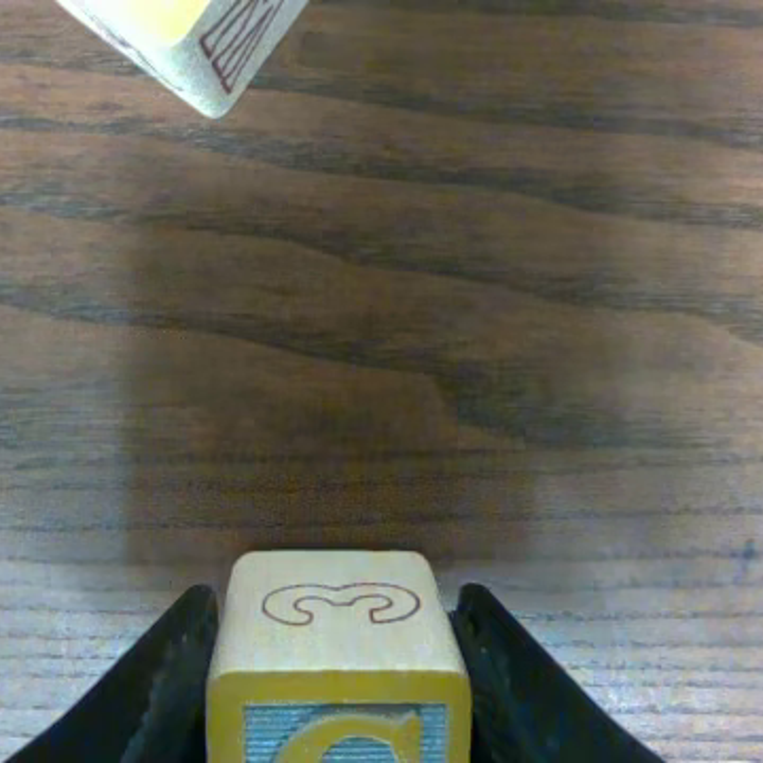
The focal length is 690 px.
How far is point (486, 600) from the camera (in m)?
0.085
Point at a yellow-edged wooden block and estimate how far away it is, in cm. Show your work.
Pixel: (338, 679)
Opposite edges: (215, 657), (460, 657)
Size in pixels = 460 - 215 = 245 px
True size ≈ 2.7 cm
Depth = focal length × true size / size in pixels = 690 × 2.7 / 245 = 7.6 cm
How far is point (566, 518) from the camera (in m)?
0.106
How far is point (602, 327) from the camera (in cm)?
10.2
